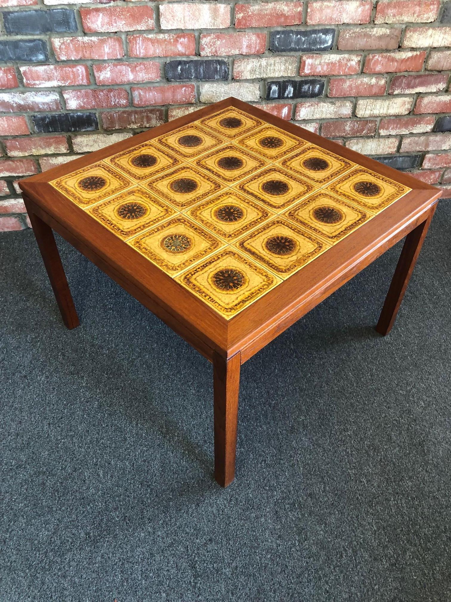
depth of the black painted brick at column 40, row 21 (feet): 7.0
depth of the red brick at column 118, row 18 (feet): 7.1
depth of the teak side table at column 230, row 230 (feet): 5.9
